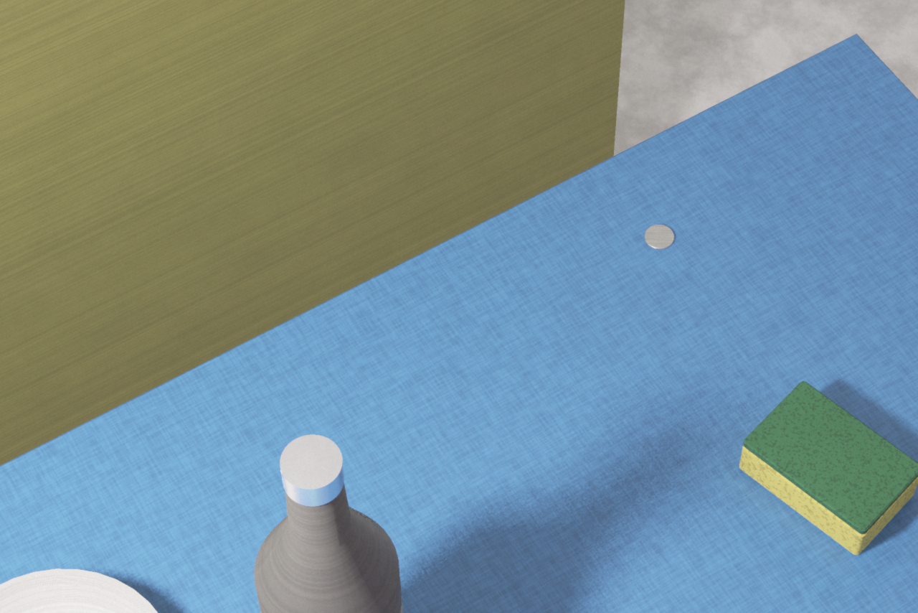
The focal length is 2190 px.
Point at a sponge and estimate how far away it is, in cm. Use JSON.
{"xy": [830, 467], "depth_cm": 134.8}
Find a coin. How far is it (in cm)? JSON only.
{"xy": [659, 237], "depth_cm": 148.4}
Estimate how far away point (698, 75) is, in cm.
244.7
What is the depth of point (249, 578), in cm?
135.0
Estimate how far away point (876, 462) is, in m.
1.349
